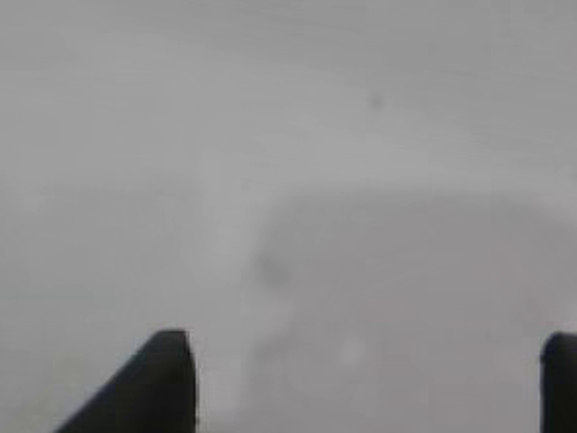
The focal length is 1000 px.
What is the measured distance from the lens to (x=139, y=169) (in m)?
0.307

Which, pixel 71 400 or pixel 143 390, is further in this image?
pixel 71 400

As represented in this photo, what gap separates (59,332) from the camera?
0.982 ft

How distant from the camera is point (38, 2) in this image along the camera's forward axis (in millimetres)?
321

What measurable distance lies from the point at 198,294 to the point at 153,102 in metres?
0.061

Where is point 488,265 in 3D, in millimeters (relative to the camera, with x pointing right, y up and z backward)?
(58, -14, -287)

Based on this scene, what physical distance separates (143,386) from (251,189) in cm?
19.6

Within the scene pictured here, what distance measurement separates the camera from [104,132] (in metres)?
0.310

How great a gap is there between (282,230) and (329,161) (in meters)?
0.025

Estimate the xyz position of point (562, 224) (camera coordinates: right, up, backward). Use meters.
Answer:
(0.080, -0.002, -0.287)

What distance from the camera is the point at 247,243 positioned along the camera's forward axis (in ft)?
0.976

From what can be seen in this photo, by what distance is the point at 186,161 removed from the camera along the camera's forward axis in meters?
0.305

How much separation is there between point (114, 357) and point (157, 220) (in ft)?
0.134

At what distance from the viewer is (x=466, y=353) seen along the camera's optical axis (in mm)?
283

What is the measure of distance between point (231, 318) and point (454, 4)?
117 mm

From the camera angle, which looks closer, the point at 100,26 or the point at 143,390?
the point at 143,390

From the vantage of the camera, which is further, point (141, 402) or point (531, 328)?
point (531, 328)

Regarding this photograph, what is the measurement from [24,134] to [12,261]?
0.039 metres

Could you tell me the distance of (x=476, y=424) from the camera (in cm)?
27.8

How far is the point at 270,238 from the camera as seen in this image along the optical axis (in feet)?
0.974

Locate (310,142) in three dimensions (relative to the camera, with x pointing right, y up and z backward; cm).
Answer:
(0.6, 2.2, -30.1)
